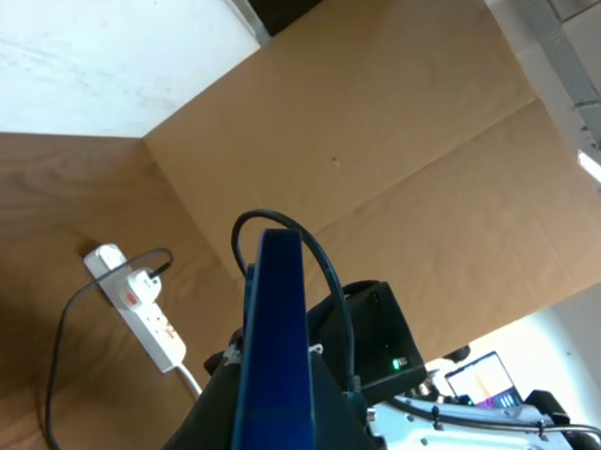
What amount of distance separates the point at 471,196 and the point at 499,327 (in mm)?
300

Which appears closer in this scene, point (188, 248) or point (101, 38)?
point (101, 38)

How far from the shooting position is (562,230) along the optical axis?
898 millimetres

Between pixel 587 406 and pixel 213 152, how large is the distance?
149.57 inches

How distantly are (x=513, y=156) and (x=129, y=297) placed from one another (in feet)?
2.548

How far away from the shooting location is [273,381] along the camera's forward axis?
0.225 feet

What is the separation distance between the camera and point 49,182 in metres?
0.613

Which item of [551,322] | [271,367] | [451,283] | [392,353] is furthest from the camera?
[551,322]

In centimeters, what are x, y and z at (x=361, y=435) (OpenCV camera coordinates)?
(0.9, 3.1, 6.2)

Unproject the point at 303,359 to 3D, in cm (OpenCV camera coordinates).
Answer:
(0.0, 2.4, 7.4)

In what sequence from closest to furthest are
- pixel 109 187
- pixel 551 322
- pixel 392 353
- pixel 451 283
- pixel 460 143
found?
pixel 392 353
pixel 109 187
pixel 460 143
pixel 451 283
pixel 551 322

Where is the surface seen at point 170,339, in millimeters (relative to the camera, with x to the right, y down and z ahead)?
(-198, 173, 630)

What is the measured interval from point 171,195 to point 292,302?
3.115ft

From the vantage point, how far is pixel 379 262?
0.957 metres

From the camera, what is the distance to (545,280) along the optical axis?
0.922 m

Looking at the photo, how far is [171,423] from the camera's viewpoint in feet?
1.869

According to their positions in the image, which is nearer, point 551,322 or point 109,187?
point 109,187

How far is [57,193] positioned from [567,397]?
13.094 ft

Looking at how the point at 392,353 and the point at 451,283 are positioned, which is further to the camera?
the point at 451,283

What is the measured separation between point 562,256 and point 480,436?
28.27 inches

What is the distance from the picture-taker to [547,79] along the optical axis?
120.19 inches

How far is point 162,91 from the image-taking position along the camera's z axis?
811mm

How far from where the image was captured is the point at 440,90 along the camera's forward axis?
2.854ft
